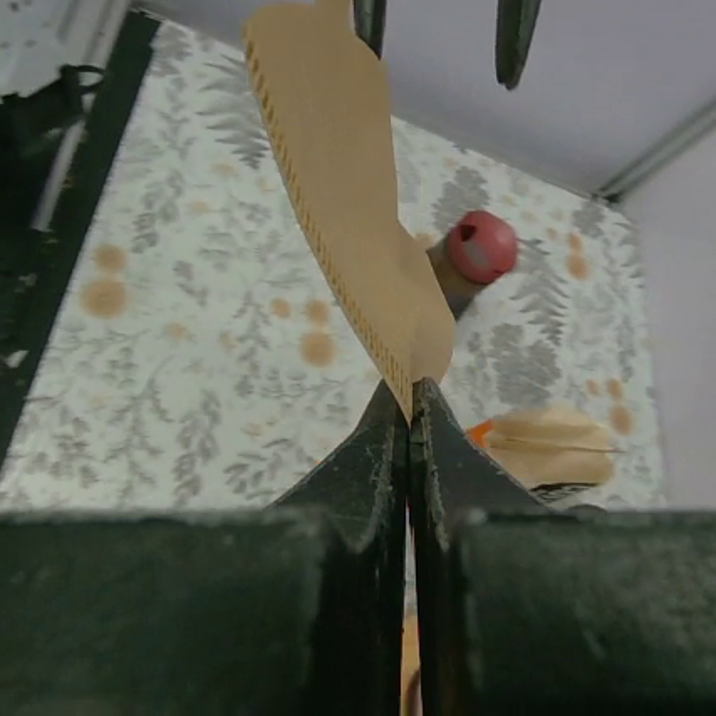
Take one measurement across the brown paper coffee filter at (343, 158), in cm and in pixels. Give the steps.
Physical size ≈ 7.3 cm
Opposite edges: (294, 4), (414, 382)
Size in pixels = √((414 − 294)² + (382 − 4)²) = 397 px
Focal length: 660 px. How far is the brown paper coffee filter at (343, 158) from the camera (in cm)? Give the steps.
Distance = focal length × physical size ÷ size in pixels = 660 × 7.3 ÷ 397 = 12.1 cm
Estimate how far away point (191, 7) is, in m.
0.79
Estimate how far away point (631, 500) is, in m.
0.79
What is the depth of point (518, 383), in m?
0.77
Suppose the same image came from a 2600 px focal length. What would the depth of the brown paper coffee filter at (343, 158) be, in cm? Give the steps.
Distance = focal length × physical size ÷ size in pixels = 2600 × 7.3 ÷ 397 = 47.8 cm
